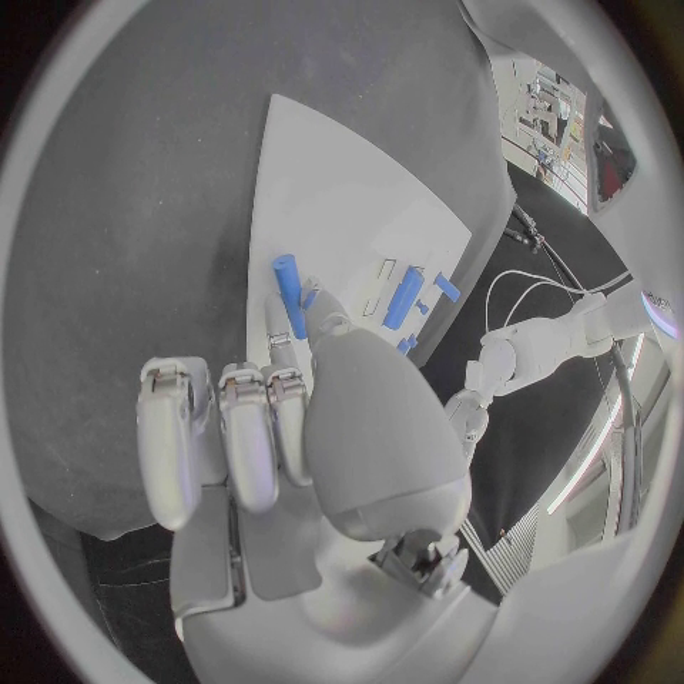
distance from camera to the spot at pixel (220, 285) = 10.5 cm
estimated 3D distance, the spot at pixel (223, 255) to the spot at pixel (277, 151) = 5.5 cm
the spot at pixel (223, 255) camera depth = 9.6 cm
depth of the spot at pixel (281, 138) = 7.5 cm
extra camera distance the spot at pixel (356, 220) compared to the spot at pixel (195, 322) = 2.8 cm
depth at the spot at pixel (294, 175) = 9.1 cm
